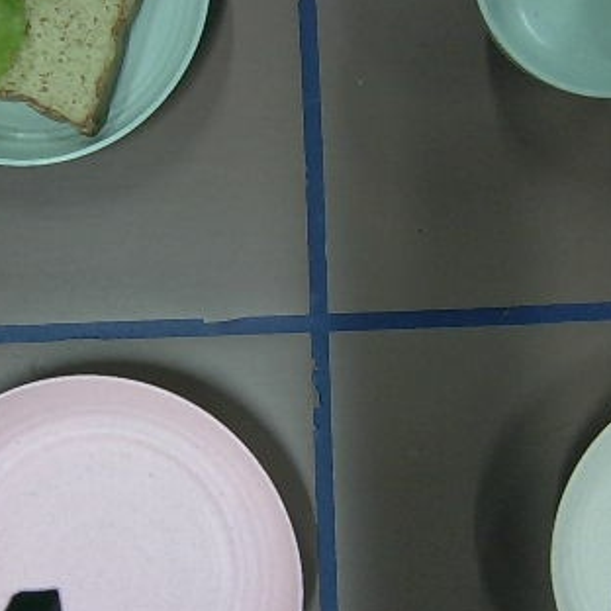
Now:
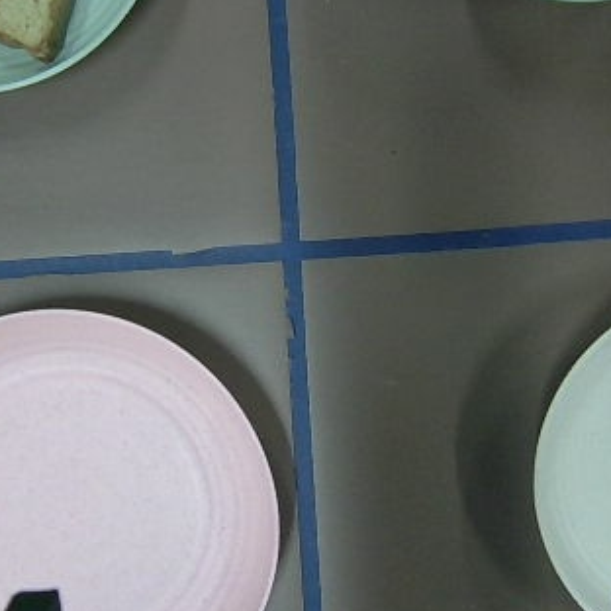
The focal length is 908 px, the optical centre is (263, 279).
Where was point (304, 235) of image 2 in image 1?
[332, 308]
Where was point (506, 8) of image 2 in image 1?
[531, 97]
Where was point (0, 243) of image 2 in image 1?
[38, 308]
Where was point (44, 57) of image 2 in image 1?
[88, 132]
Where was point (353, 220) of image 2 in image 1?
[380, 295]
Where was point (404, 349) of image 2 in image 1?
[426, 421]
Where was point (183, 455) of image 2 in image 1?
[208, 518]
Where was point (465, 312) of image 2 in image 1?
[486, 387]
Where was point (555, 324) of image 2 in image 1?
[573, 401]
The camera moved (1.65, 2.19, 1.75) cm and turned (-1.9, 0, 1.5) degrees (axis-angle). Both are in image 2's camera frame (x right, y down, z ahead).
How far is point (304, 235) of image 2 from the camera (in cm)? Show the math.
Same point in image 1: (332, 308)
Lens distortion: small
Corrected for the turn = (332, 308) rotated by (1.9, 0, -1.5) degrees = (332, 276)
Parallax in y = 276 - 235 = 41 px
Pixels from centre = 276 - 279 = -3 px
Depth = (focal length * move down - pixels from centre * move ahead) / parallax = (908 * 2.19 - (-3) * 1.75) / 41 = (1988.52 - (-5.25)) / 41 = 1993.77 / 41 = 48.6 cm
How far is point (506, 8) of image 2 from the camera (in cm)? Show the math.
Same point in image 1: (531, 97)
Lens distortion: small
Corrected for the turn = (531, 97) rotated by (1.9, 0, -1.5) degrees = (528, 58)
Parallax in y = 58 - 8 = 50 px
Pixels from centre = 58 - 279 = -221 px
Depth = (focal length * move down - pixels from centre * move ahead) / parallax = (908 * 2.19 - (-221) * 1.75) / 50 = (1988.52 - (-386.75)) / 50 = 2375.27 / 50 = 47.5 cm
